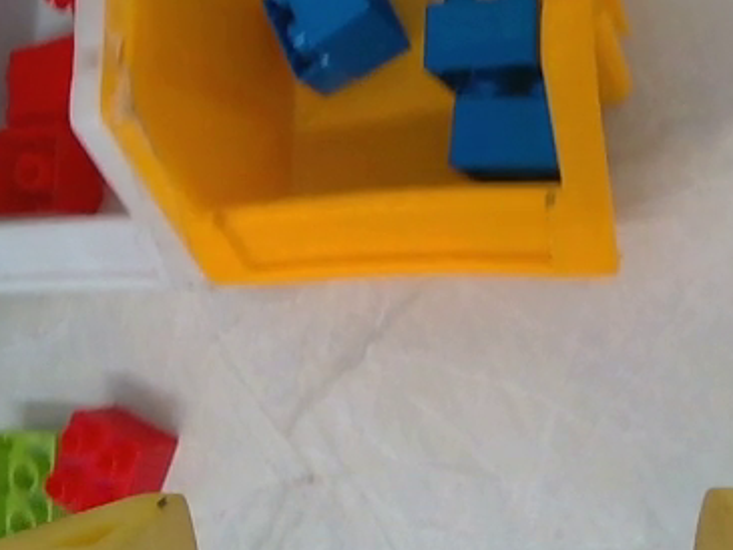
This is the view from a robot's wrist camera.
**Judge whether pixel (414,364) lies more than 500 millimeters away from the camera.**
no

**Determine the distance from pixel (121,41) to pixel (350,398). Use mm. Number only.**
125

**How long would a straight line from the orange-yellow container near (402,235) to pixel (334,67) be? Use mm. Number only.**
57

